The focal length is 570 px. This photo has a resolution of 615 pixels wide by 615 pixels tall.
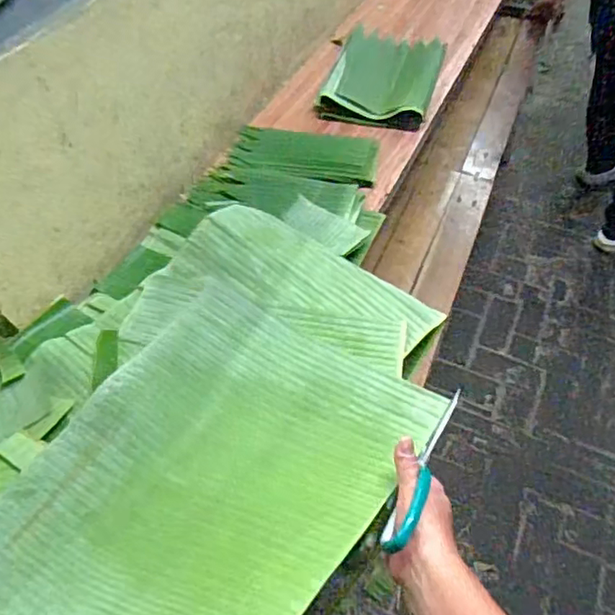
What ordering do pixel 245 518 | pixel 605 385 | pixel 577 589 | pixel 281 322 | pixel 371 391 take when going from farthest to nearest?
pixel 605 385, pixel 577 589, pixel 281 322, pixel 371 391, pixel 245 518

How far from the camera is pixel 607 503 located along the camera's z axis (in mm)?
1334

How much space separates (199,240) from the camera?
32.41 inches

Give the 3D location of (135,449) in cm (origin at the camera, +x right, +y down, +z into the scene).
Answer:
(-18.5, 15.3, 61.5)

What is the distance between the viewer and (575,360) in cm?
168.6

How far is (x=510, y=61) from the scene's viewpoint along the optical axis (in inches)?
66.09

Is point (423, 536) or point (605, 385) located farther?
point (605, 385)

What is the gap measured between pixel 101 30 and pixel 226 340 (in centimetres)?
39.2

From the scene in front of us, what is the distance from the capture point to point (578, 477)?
4.533 feet

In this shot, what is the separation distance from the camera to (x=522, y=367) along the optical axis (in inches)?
62.57

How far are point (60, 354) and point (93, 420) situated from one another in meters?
0.105

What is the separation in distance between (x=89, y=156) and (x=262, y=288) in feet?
0.890

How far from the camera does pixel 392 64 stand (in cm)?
110.5

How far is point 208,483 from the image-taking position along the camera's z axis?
571 millimetres

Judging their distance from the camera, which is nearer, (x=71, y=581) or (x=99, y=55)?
(x=71, y=581)

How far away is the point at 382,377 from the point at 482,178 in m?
0.951

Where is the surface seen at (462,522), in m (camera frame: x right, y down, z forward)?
(0.365, 0.506, 1.342)

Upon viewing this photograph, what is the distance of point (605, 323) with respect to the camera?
5.535 ft

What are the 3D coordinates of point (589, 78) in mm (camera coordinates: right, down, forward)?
(921, -749, 1864)

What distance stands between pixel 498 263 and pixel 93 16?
1372 millimetres

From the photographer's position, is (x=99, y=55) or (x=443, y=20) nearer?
(x=99, y=55)

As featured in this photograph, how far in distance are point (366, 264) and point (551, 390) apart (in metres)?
0.742

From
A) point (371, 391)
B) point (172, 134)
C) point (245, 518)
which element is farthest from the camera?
point (172, 134)
